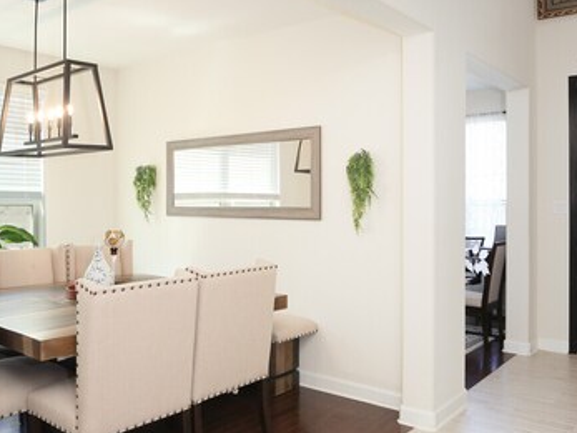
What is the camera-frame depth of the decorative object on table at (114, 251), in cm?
397.7
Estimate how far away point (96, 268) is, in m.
3.084
